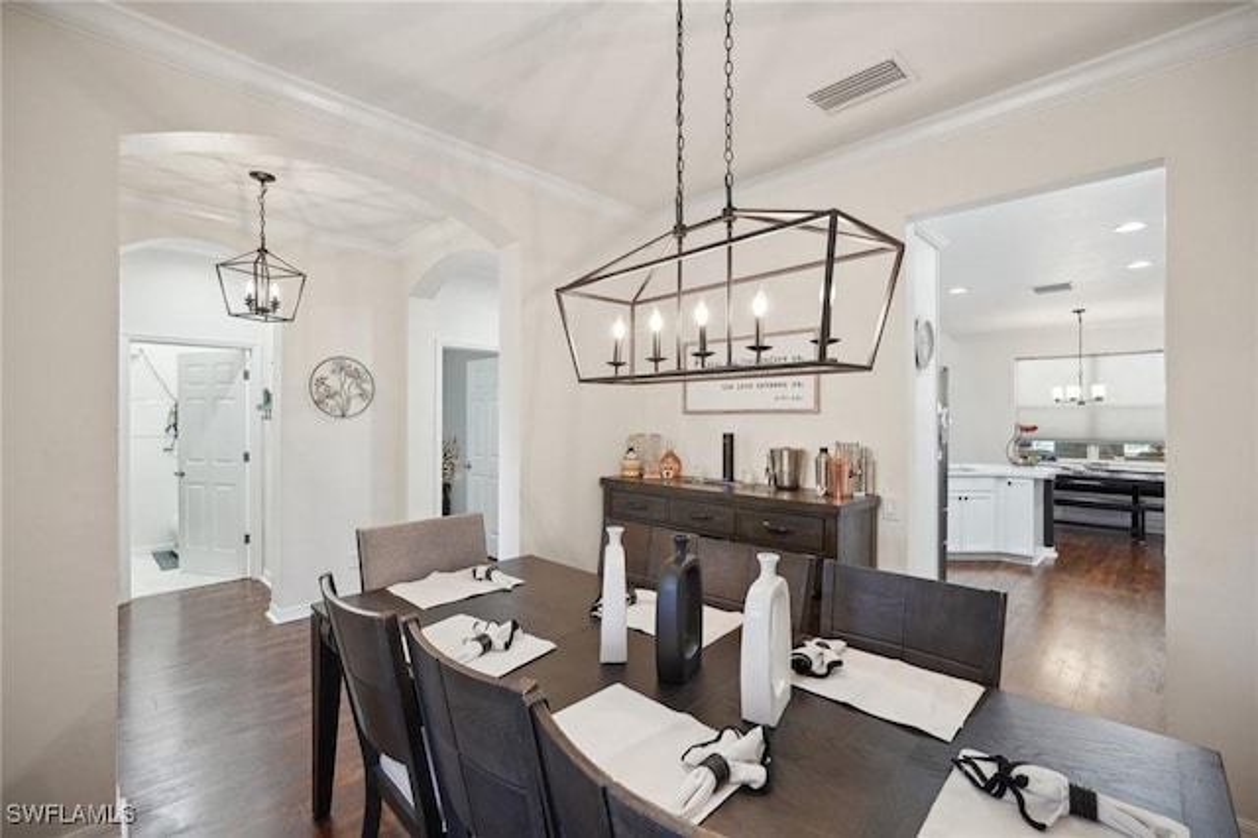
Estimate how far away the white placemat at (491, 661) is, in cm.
162.1
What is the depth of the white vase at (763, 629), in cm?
120.1
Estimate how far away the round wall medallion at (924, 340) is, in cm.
336.7
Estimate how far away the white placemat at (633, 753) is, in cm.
115.2
